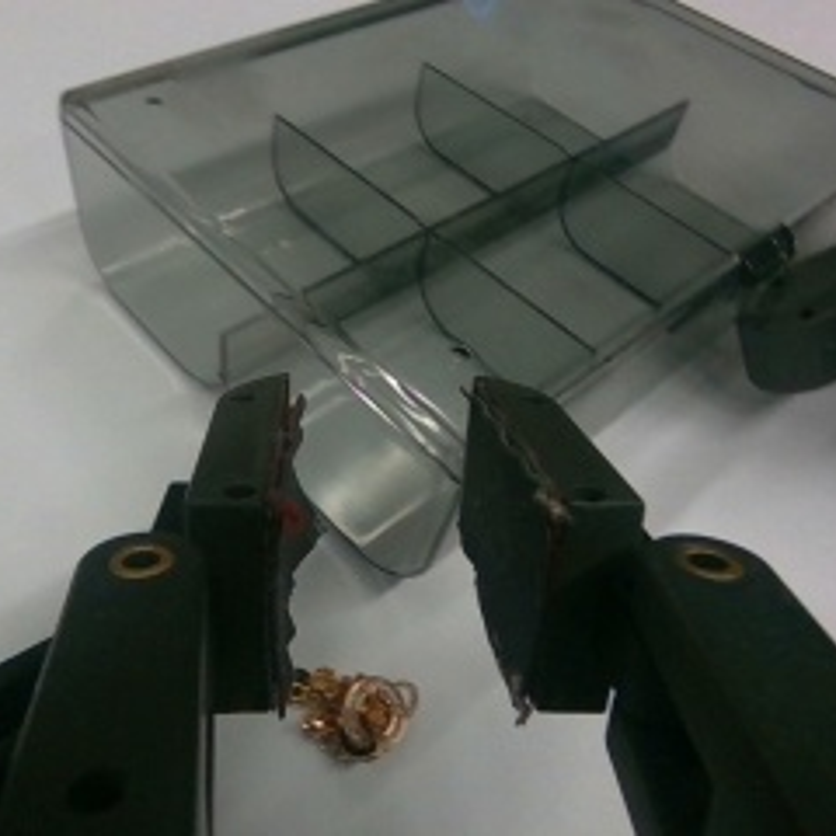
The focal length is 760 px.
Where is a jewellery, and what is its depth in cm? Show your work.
Pixel: (357, 705)
Edge pixels: (306, 709), (405, 726)
Span in pixels = √((405 - 306)² + (726 - 709)²) = 100 px
Real span ≈ 1.8 cm
Distance = focal length × real span / span in pixels = 760 × 1.8 / 100 = 13.7 cm
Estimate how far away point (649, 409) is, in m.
0.190
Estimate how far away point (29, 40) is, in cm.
27.6
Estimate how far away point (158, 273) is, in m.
0.166
